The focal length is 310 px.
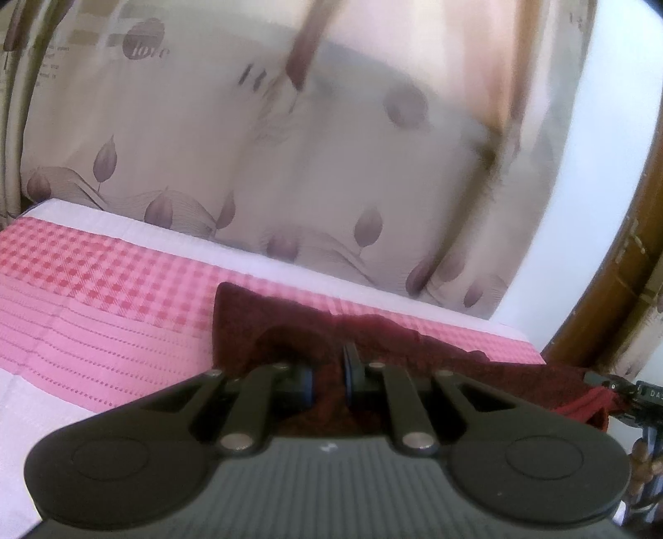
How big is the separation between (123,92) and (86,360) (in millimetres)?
417

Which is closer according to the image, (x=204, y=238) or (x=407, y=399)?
(x=407, y=399)

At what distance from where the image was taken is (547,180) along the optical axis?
0.532 m

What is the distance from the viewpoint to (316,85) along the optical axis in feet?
1.355

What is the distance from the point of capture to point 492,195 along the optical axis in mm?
490

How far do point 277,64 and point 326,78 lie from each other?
3.12 inches

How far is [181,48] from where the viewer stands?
347 mm

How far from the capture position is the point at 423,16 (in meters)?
0.366

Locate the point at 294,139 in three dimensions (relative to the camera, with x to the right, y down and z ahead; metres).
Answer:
(-0.055, -0.214, 0.454)

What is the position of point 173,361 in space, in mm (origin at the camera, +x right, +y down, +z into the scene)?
(-163, 89, 287)

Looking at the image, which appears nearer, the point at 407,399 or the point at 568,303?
the point at 407,399

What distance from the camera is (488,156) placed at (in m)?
0.499

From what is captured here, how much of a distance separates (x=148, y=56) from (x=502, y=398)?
57.6cm

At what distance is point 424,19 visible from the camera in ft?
1.209

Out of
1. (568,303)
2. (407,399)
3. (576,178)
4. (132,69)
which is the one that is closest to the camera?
(407,399)

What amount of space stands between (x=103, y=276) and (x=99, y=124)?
28.0 cm

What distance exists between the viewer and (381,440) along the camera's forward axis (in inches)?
2.35

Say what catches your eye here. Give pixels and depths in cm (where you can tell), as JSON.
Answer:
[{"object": "dark red knitted garment", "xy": [373, 344]}, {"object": "pink checked cloth", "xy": [104, 290], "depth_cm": 31.6}]
